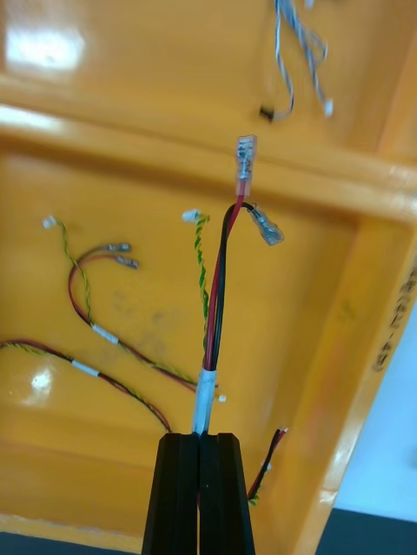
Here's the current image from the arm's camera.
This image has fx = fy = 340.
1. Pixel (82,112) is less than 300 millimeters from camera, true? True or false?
true
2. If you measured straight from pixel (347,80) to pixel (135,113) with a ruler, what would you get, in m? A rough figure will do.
0.16
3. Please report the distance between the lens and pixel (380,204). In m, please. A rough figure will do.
0.19
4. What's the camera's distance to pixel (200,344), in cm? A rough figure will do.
29
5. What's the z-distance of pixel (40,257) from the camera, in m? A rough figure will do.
0.27
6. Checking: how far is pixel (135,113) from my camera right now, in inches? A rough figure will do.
7
